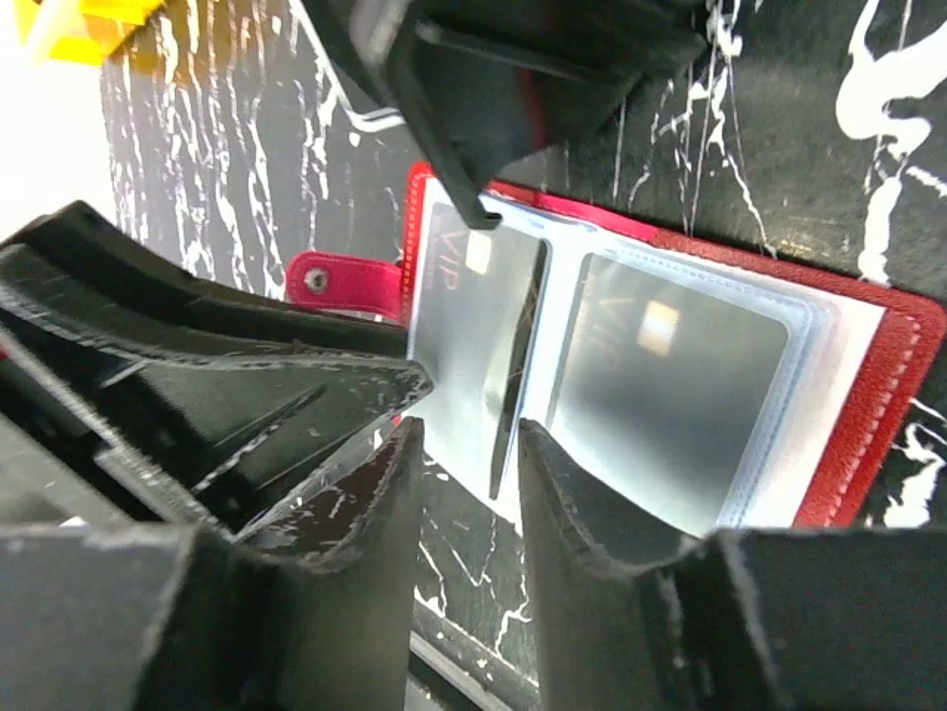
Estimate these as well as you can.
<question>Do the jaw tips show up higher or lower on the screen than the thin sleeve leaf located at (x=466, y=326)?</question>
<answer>Lower</answer>
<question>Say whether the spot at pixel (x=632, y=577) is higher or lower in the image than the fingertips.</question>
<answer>Lower</answer>
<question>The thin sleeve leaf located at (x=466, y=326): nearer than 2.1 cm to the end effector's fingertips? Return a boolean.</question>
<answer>False</answer>
